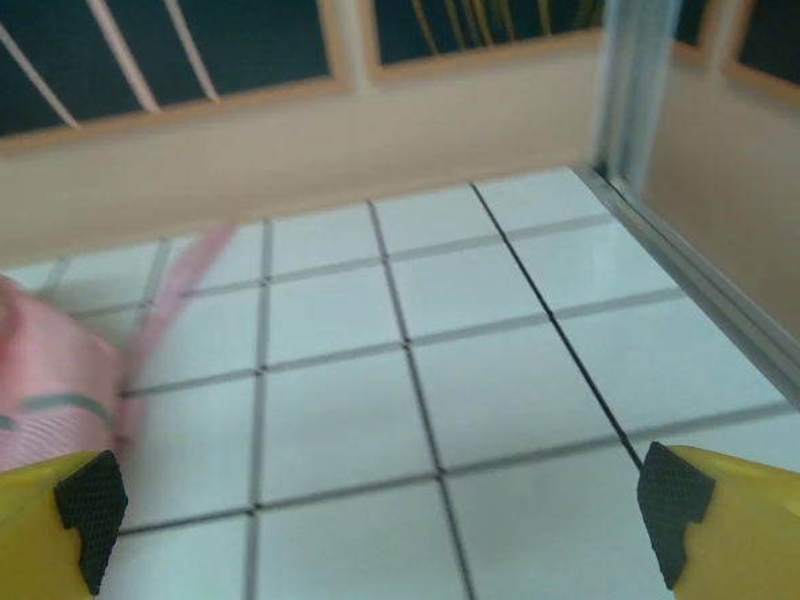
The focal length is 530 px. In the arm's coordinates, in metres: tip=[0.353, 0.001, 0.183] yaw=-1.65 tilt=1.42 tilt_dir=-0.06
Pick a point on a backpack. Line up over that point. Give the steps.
Backpack: pixel (6, 373)
Spot straight below the gripper: below the image
Offset right in the image ≈ -0.221 m
Offset up in the image ≈ 0.155 m
Image right, in the arm's axes = (cos(yaw), sin(yaw)) = (cos(-1.65), sin(-1.65)) = (-0.079, -0.997)
Image up, in the arm's axes = (-sin(yaw), cos(yaw)) = (0.997, -0.079)
Move = offset right · image right + offset up · image up = -0.221 · (-0.079, -0.997) + 0.155 · (0.997, -0.079) = (0.172, 0.208) m
New position = tip + move = (0.353, 0.001) + (0.172, 0.208) = (0.525, 0.209) m
Distance to move = √(0.172² + 0.208²) = 0.270 m
Already lined up (within 0.02 m)? 0.270 ≥ 0.02, so no
